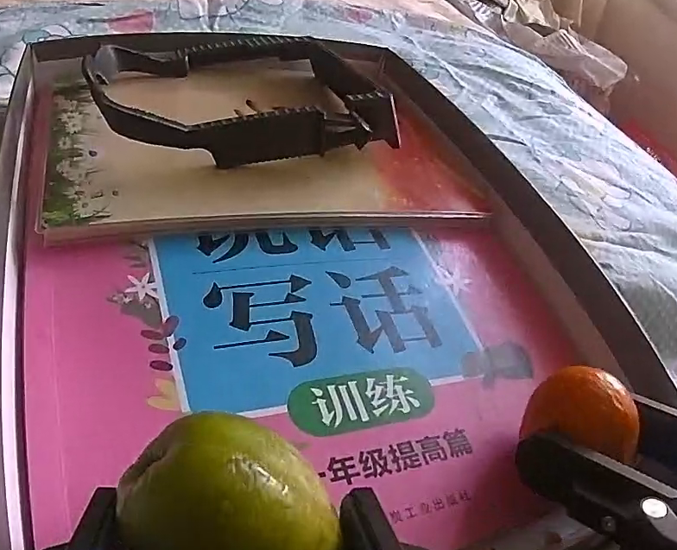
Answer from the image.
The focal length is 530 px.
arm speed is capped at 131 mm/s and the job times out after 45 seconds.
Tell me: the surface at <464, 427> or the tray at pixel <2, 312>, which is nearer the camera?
tray at pixel <2, 312>

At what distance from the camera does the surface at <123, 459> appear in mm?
131

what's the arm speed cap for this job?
the arm speed is capped at 131 mm/s.

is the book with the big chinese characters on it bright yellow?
no, its cover is mostly pink, with a blue panel behind the big characters.

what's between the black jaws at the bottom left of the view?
a round, shiny green fruit is sitting between them.

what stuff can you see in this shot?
there's a green fruit, an orange fruit, a pink book, another book or stack with a beige and red cover, a black plastic frame-like piece, a shallow box, black gripper parts and a patterned bed cloth.

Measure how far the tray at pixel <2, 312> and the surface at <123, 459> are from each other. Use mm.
58

